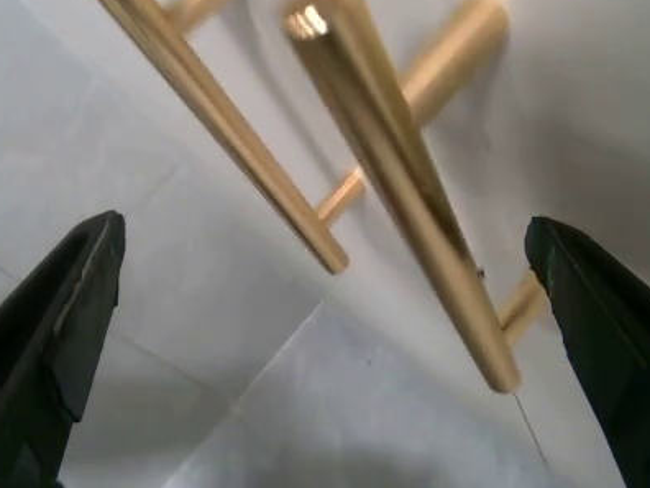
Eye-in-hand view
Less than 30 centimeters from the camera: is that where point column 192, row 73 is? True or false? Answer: True.
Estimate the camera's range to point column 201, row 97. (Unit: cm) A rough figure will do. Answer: 16 centimeters.
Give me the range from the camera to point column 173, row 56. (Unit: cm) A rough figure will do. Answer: 15 centimeters.
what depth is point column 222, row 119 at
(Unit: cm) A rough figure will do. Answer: 16 centimeters.
